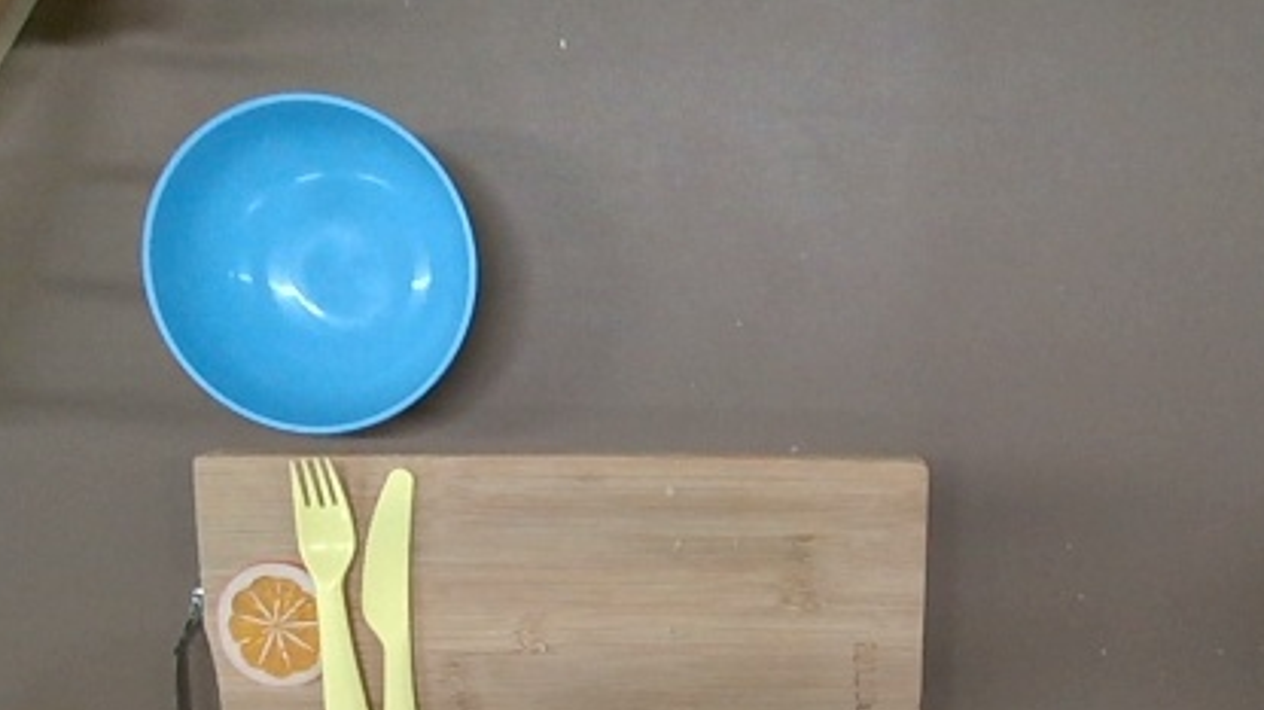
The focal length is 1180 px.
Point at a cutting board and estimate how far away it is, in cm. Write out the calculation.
Position in the image: (628, 668)
Edges: (217, 698), (917, 704)
Size in pixels = √((917 − 217)² + (704 − 698)²) = 700 px
True size ≈ 32.3 cm
Depth = focal length × true size / size in pixels = 1180 × 32.3 / 700 = 54.4 cm
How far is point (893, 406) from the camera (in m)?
0.535
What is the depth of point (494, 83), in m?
0.511
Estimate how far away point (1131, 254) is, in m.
0.524
